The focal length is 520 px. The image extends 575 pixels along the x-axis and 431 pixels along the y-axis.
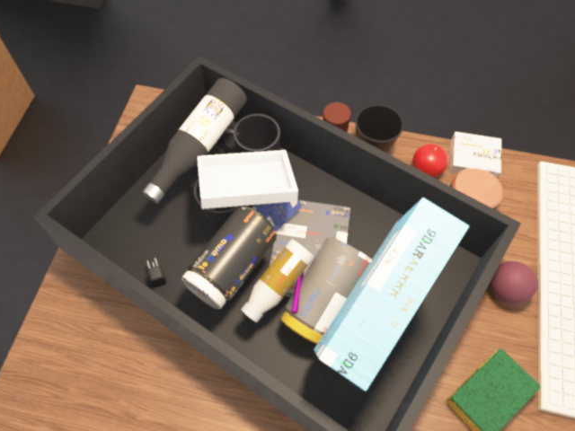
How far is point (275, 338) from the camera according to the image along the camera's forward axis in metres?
0.805

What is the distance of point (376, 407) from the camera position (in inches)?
29.91

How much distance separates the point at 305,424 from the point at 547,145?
6.138 ft

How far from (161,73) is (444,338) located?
6.437 ft

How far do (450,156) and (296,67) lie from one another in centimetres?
150.8

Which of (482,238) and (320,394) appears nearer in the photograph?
(320,394)

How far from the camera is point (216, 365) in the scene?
785 mm

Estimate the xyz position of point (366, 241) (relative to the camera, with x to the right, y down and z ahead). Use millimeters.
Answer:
(132, 45, 887)

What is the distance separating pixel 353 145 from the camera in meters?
0.843

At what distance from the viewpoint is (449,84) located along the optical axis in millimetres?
2314

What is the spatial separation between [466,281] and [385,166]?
0.747 ft

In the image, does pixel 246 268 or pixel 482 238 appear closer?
pixel 246 268

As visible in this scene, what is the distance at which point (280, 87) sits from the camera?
90.35 inches

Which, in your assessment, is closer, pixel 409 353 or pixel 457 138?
pixel 409 353

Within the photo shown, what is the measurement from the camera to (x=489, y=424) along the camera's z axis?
28.54 inches

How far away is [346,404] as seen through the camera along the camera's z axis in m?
0.760

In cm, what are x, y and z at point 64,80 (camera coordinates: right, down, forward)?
(-100.4, -60.8, 230.0)
